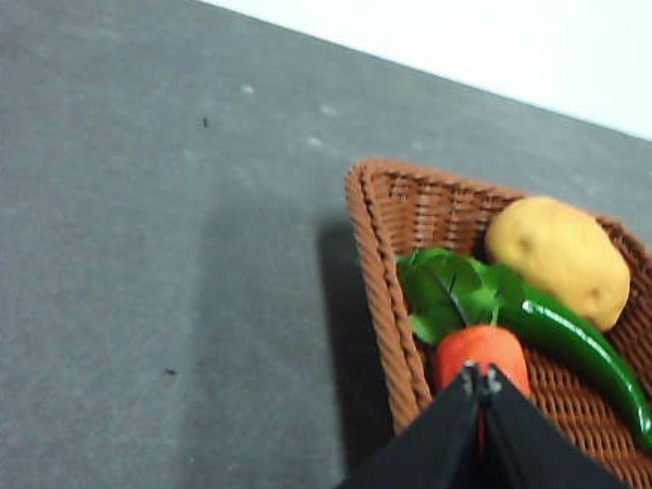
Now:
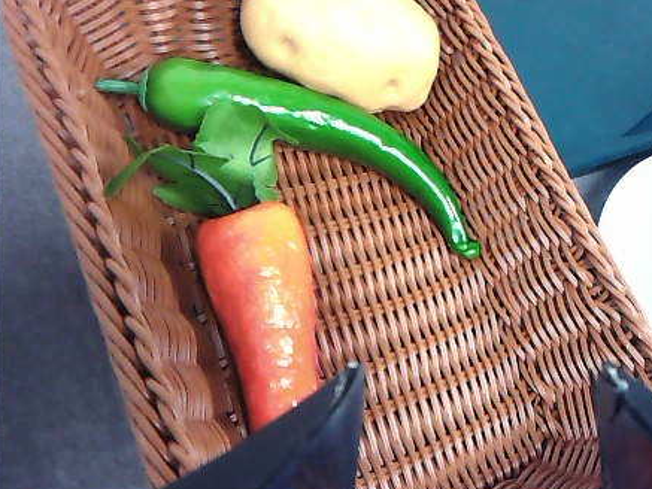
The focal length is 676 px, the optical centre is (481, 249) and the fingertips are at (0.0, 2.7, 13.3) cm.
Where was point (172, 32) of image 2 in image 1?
[429, 242]
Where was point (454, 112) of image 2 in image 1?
[639, 336]
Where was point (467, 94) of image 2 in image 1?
out of view
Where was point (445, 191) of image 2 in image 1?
[635, 388]
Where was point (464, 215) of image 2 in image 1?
out of view
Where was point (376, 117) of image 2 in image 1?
[580, 318]
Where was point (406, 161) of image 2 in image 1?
[602, 353]
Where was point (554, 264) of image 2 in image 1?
out of view
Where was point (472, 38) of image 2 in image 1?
out of view
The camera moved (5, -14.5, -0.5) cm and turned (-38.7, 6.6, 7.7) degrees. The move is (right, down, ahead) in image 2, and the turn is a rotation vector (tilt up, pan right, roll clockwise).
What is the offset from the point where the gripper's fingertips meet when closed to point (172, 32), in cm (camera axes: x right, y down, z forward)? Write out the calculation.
Match in image 1: (429, 242)
Lens distortion: small
With the camera's turn undone = (429, 242) rotated by (38.7, -6.6, -7.7) degrees = (281, -291)
Shift in y = -291 - 32 = -323 px
Pixels from centre = -291 - 249 = -540 px
Depth = (focal length * move down - pixels from centre * move ahead) / shift = (676 * (-14.5) - (-540) * (-0.5)) / (-323) = (-9802 - 270) / (-323) = -10072 / (-323) = 31.2 cm
Right of the camera = (x - centre x) * depth / focal length = (172 - 481) * 31.2 / 676 = -14.3 cm
Down from the camera = (y - centre y) * depth / focal length = (32 - 249) * 31.2 / 676 = -10.0 cm
From the fingertips = (right, down, depth) - fingertips = (-14.3, -10.0, 31.2) - (0.0, 2.7, 13.3) = (-14.3, -12.7, 17.9) cm
Between the fingers? no
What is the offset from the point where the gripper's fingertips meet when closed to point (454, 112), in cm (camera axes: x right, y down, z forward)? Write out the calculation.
Match in image 1: (639, 336)
Lens distortion: small
With the camera's turn undone = (639, 336) rotated by (38.7, -6.6, -7.7) degrees = (552, -180)
Shift in y = -180 - 112 = -292 px
Pixels from centre = -180 - 249 = -429 px
Depth = (focal length * move down - pixels from centre * move ahead) / shift = (676 * (-14.5) - (-429) * (-0.5)) / (-292) = (-9802 - 214.5) / (-292) = -10016.5 / (-292) = 34.3 cm
Right of the camera = (x - centre x) * depth / focal length = (454 - 481) * 34.3 / 676 = -1.4 cm
Down from the camera = (y - centre y) * depth / focal length = (112 - 249) * 34.3 / 676 = -7.0 cm
From the fingertips = (right, down, depth) - fingertips = (-1.4, -7.0, 34.3) - (0.0, 2.7, 13.3) = (-1.4, -9.7, 21.0) cm
Between the fingers? no
